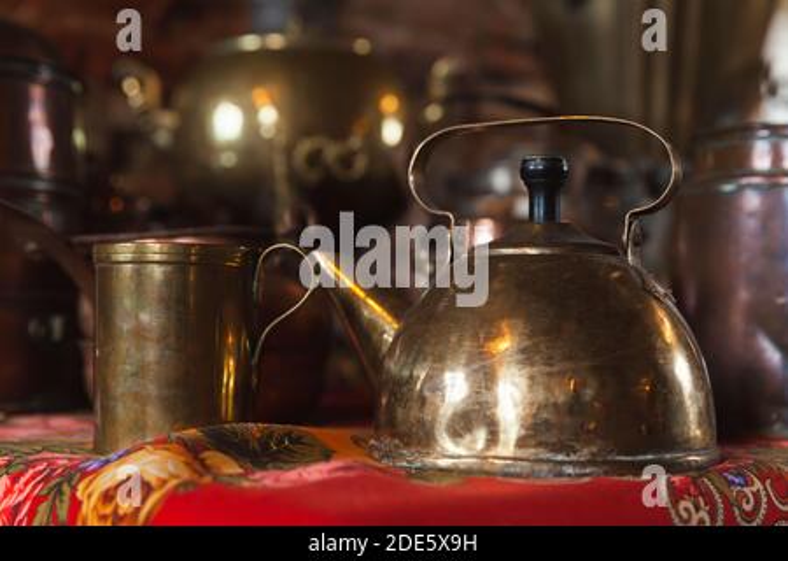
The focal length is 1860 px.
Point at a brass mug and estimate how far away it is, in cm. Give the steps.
Pixel: (174, 337)
Opposite edges: (126, 446), (212, 244)
Span in pixels = √((212 - 126)² + (446 - 244)²) = 220 px
True span ≈ 13.0 cm
Depth = focal length × true span / span in pixels = 1860 × 13.0 / 220 = 109.9 cm
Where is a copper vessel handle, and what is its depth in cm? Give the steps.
Pixel: (559, 120)
Opposite edges: (415, 151), (678, 179)
Span in pixels = √((678 - 415)² + (179 - 151)²) = 264 px
True span ≈ 15.8 cm
Depth = focal length × true span / span in pixels = 1860 × 15.8 / 264 = 111.3 cm
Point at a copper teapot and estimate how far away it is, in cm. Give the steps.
Pixel: (536, 351)
Opposite edges: (344, 316), (708, 379)
Span in pixels = √((708 - 344)² + (379 - 316)²) = 369 px
True span ≈ 20.3 cm
Depth = focal length × true span / span in pixels = 1860 × 20.3 / 369 = 102.3 cm
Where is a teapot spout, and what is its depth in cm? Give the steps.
Pixel: (366, 312)
Opposite edges: (323, 251), (380, 370)
Span in pixels = √((380 - 323)² + (370 - 251)²) = 132 px
True span ≈ 8.2 cm
Depth = focal length × true span / span in pixels = 1860 × 8.2 / 132 = 115.5 cm
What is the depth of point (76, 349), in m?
1.44
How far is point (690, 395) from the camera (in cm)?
103.9
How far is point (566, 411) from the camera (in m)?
1.00
